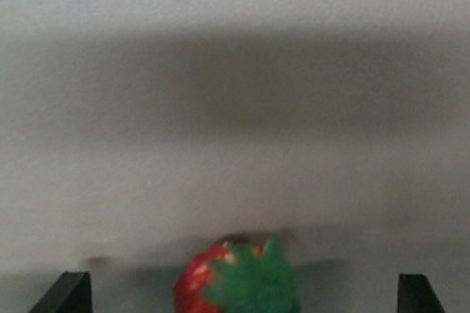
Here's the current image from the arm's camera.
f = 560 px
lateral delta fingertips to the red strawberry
left 1 millimetre
